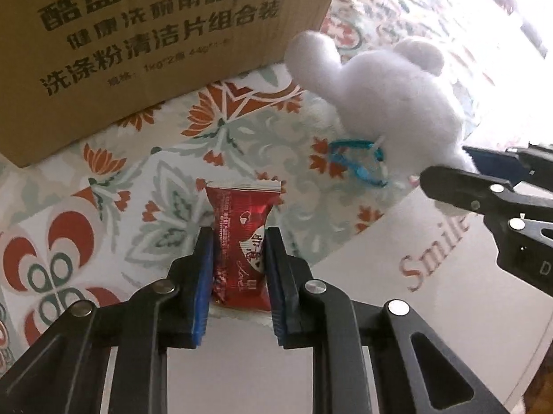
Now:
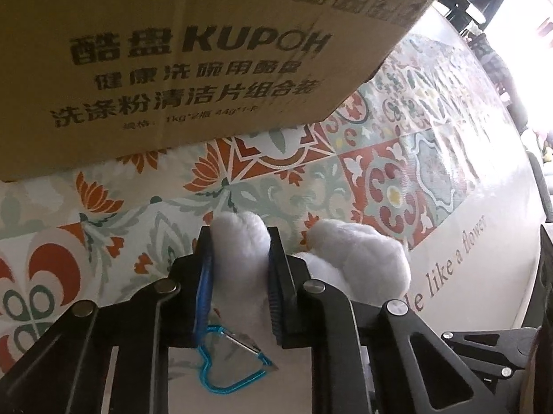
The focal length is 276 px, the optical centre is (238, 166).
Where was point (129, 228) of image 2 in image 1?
[134, 180]
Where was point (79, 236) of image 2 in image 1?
[90, 199]
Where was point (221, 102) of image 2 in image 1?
[189, 41]
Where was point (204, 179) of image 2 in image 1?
[200, 123]
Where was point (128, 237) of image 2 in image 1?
[133, 189]
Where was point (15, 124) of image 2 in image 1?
[14, 99]
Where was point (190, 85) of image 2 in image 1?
[152, 27]
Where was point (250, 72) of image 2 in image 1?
[202, 3]
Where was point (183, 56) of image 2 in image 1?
[133, 1]
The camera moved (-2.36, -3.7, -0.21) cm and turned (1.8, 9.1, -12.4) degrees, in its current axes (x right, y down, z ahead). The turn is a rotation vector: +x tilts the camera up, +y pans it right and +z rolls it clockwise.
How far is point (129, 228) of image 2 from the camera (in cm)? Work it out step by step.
Same point in image 1: (134, 180)
Lens distortion: too large to triangulate
Depth by eye ~ 14.2 cm
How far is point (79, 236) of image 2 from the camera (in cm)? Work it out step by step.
Same point in image 1: (90, 199)
Lens distortion: too large to triangulate
Depth by eye ~ 13.1 cm
